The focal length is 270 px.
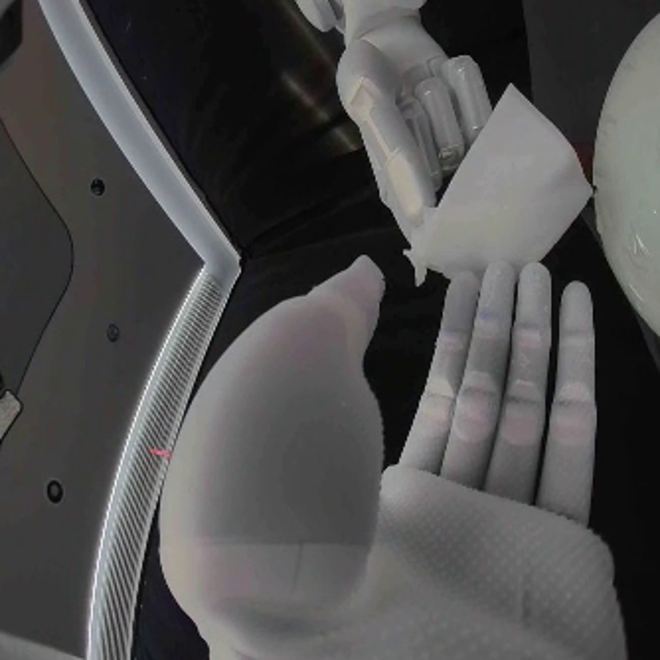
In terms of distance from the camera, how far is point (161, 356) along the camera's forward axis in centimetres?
123.1

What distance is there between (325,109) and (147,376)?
124.1 cm

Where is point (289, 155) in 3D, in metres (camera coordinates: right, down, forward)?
(-0.206, -0.648, 1.167)

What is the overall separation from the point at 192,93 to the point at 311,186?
2.277ft

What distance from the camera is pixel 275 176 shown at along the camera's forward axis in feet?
4.170

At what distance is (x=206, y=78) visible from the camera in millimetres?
953

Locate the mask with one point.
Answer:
[496,186]

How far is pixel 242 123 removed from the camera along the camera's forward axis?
42.94 inches

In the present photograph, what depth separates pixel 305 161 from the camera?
1169 millimetres

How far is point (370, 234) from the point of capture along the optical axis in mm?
1150

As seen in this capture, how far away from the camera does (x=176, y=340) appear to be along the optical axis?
131.5cm

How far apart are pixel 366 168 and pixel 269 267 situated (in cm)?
71.1

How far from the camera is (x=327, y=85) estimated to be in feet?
2.923

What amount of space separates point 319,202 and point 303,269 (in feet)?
0.945

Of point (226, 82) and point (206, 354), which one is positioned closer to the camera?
point (226, 82)

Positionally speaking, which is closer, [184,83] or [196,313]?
[184,83]

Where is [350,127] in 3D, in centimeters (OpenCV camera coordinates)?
(6.2, -66.5, 99.2)
